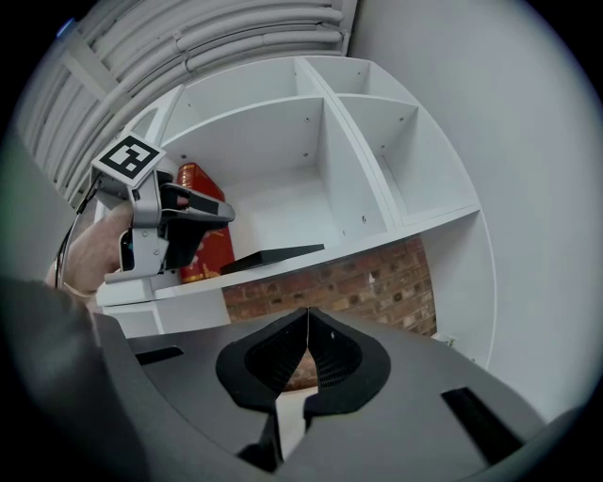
1. If I drew a straight line from the red brick wall @ x=358, y=282 to the point at x=289, y=216, how long would it be?
12.8 inches
2. How far from the point at x=434, y=234 is the point at x=277, y=136?
21.5 inches
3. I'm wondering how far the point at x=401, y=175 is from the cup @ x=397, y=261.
I'd need a view that shows the cup, and this one doesn't.
